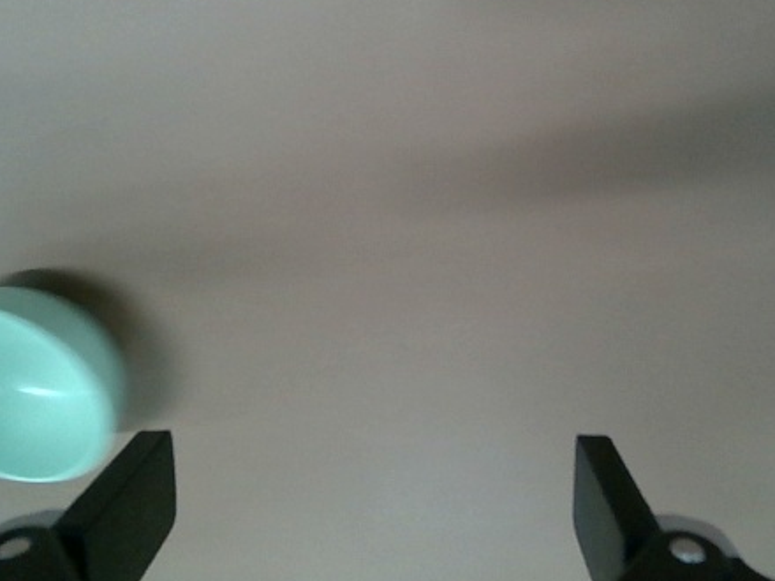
Prompt: Is the green bowl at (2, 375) leftward or rightward of the gripper?
Response: Left

Prompt: For this image, determine the depth of the green bowl. Report lengths in cm.
Response: 43.2 centimeters

